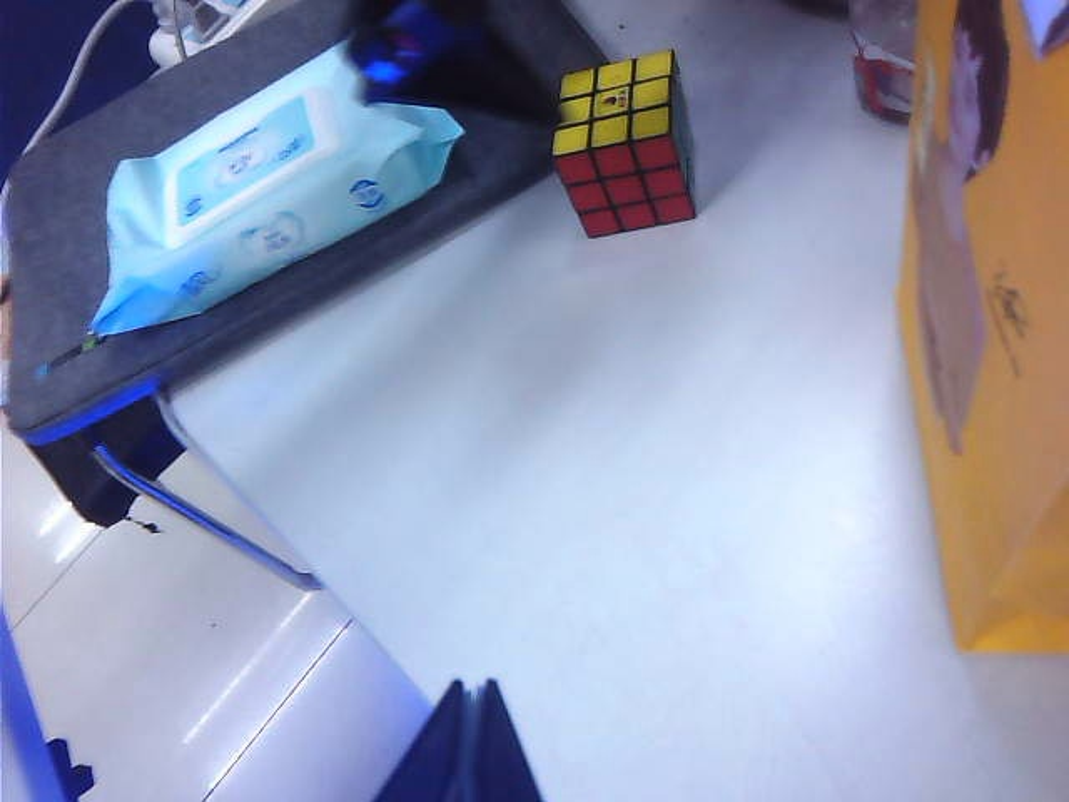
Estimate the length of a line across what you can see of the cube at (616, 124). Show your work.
Physical span ≈ 8.2 cm
Opposite edges: (608, 62), (632, 230)
Span in the image = sqrt((632 - 608)^2 + (230 - 62)^2) = 170 px
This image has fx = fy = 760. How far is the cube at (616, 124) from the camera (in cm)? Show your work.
Depth = focal length * physical span / span in the image = 760 * 8.2 / 170 = 36.7 cm
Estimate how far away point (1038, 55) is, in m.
0.119
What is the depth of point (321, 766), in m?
1.215
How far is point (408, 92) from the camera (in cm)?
27.6
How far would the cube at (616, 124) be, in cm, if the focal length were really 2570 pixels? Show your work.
Depth = focal length * physical span / span in the image = 2570 * 8.2 / 170 = 124.0 cm
